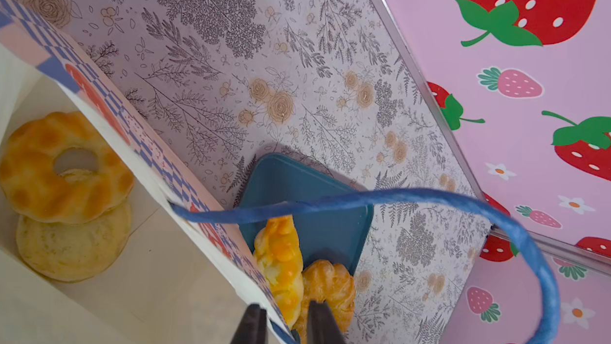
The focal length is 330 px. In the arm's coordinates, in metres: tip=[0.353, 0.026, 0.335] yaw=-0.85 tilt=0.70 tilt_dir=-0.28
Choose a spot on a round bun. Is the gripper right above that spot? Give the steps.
Round bun: pixel (72, 254)
Where the gripper would land: (221, 247)
Gap right in the image ≈ -0.050 m
Gap up in the image ≈ -0.071 m
Image right, in the arm's axes = (cos(yaw), sin(yaw)) = (cos(-0.85), sin(-0.85)) = (0.660, -0.751)
Image up, in the arm's axes = (-sin(yaw), cos(yaw)) = (0.751, 0.660)
Move = gap right × image right + gap up × image up = -0.050 × (0.660, -0.751) + (-0.071) × (0.751, 0.660) = (-0.086, -0.009) m
Target = tip + move = (0.353, 0.026) + (-0.086, -0.009) = (0.267, 0.017) m
Distance to move = √((-0.086)² + (-0.009)²) = 0.086 m
Lined up (within 0.02 m)? 0.086 ≥ 0.02, so no
